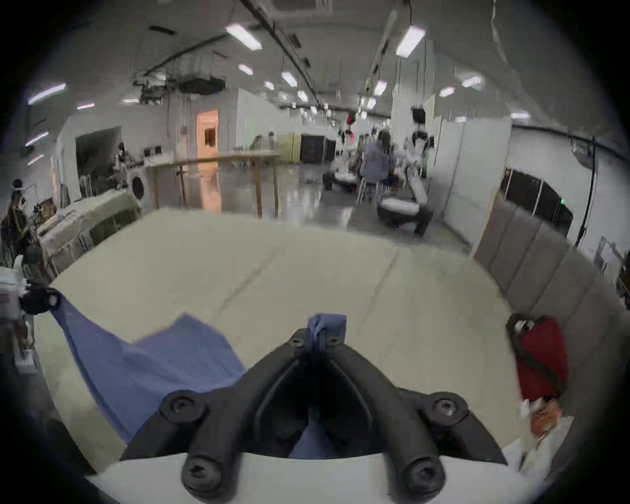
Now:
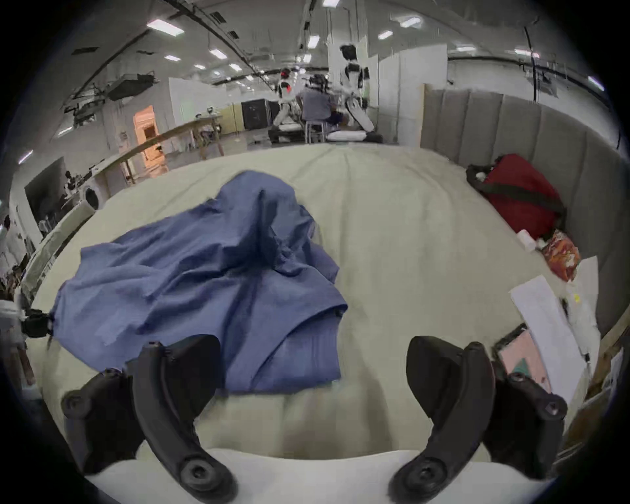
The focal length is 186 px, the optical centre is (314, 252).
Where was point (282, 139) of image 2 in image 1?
[335, 187]
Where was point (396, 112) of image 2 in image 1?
[450, 185]
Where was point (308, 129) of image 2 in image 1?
[362, 185]
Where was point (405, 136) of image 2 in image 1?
[451, 213]
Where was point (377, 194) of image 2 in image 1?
[433, 362]
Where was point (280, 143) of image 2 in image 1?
[332, 192]
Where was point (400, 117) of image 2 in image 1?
[452, 192]
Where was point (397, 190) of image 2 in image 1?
[449, 355]
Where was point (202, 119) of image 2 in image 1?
[264, 154]
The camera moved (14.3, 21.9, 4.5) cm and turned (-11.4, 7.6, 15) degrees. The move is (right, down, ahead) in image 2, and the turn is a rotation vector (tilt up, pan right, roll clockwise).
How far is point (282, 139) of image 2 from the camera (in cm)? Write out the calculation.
In image 1: (335, 187)
Lens distortion: too large to triangulate
Estimated depth ≈ 305.2 cm
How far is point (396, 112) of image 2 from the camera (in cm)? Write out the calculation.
In image 1: (450, 185)
Lens distortion: too large to triangulate
Estimated depth ≈ 228.1 cm
